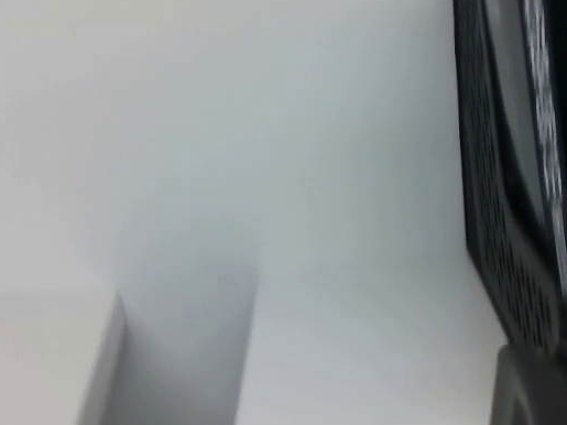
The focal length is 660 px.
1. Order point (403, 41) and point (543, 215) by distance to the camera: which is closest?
Point (543, 215).
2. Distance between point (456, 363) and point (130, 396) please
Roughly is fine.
Roughly 38cm.
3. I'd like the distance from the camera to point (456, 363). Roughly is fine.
Roughly 48cm.
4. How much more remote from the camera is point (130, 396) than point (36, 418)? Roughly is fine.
Roughly 21cm.
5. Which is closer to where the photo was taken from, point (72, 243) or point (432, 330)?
Point (432, 330).
